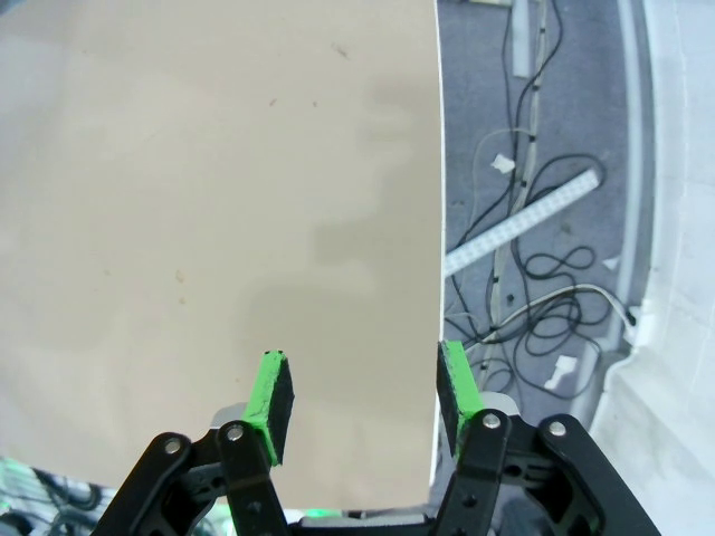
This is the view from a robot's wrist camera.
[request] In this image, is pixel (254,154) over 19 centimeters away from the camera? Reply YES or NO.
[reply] YES.
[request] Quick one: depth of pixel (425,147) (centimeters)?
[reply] 28.9 centimeters.
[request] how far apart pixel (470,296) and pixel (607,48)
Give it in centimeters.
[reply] 88.7 centimeters.
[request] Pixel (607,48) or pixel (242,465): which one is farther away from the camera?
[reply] Pixel (607,48).
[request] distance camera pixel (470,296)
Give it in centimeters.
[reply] 114.9 centimeters.
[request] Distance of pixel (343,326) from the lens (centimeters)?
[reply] 32.9 centimeters.
